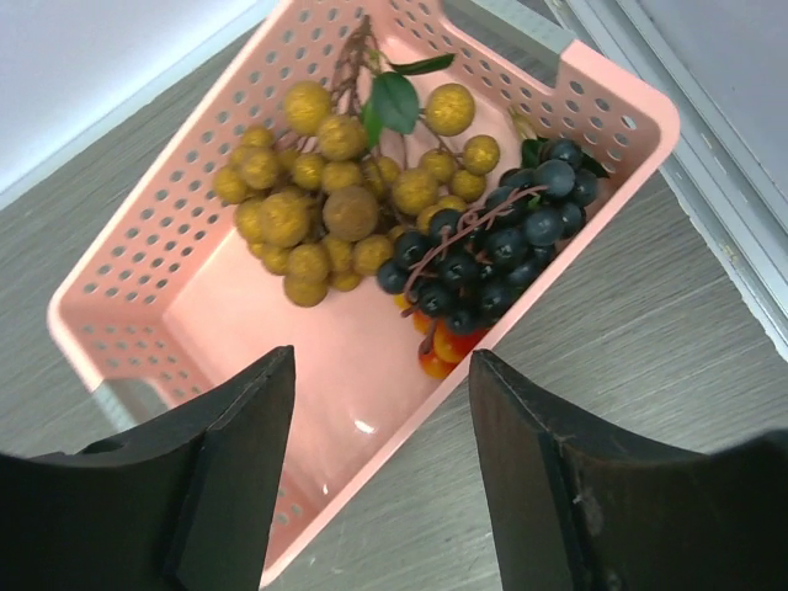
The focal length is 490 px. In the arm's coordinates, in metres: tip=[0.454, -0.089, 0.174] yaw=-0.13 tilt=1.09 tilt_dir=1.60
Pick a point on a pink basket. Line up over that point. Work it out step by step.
Pink basket: pixel (168, 304)
Going straight down, the gripper lands at: (448, 374)
Gap right in the image ≈ -0.209 m
Gap up in the image ≈ 0.052 m
Image right, in the arm's axes = (cos(yaw), sin(yaw)) = (cos(-0.13), sin(-0.13)) = (0.992, -0.130)
Image up, in the arm's axes = (-sin(yaw), cos(yaw)) = (0.130, 0.992)
Move = gap right × image right + gap up × image up = -0.209 × (0.992, -0.130) + 0.052 × (0.130, 0.992) = (-0.201, 0.079) m
Goal = tip + move = (0.454, -0.089) + (-0.201, 0.079) = (0.253, -0.010) m
Distance to move = √((-0.201)² + 0.079²) = 0.216 m
Lined up to begin with (within 0.02 m)? 0.216 ≥ 0.02, so no
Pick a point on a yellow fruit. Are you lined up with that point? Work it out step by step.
Yellow fruit: pixel (450, 110)
Going straight down, the gripper lands at: (448, 374)
Gap right in the image ≈ 0.010 m
Gap up in the image ≈ 0.134 m
Image right, in the arm's axes = (cos(yaw), sin(yaw)) = (cos(-0.13), sin(-0.13)) = (0.992, -0.130)
Image up, in the arm's axes = (-sin(yaw), cos(yaw)) = (0.130, 0.992)
Move = gap right × image right + gap up × image up = 0.010 × (0.992, -0.130) + 0.134 × (0.130, 0.992) = (0.027, 0.132) m
Goal = tip + move = (0.454, -0.089) + (0.027, 0.132) = (0.481, 0.043) m
Distance to move = √(0.027² + 0.132²) = 0.135 m
Lined up (within 0.02 m)? 0.135 ≥ 0.02, so no
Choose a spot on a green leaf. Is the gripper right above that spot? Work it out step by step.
Green leaf: pixel (395, 99)
Going straight down, the gripper lands at: (448, 374)
Gap right in the image ≈ -0.021 m
Gap up in the image ≈ 0.150 m
Image right, in the arm's axes = (cos(yaw), sin(yaw)) = (cos(-0.13), sin(-0.13)) = (0.992, -0.130)
Image up, in the arm's axes = (-sin(yaw), cos(yaw)) = (0.130, 0.992)
Move = gap right × image right + gap up × image up = -0.021 × (0.992, -0.130) + 0.150 × (0.130, 0.992) = (-0.001, 0.152) m
Goal = tip + move = (0.454, -0.089) + (-0.001, 0.152) = (0.453, 0.063) m
Distance to move = √((-0.001)² + 0.152²) = 0.152 m
Lined up (within 0.02 m)? 0.152 ≥ 0.02, so no
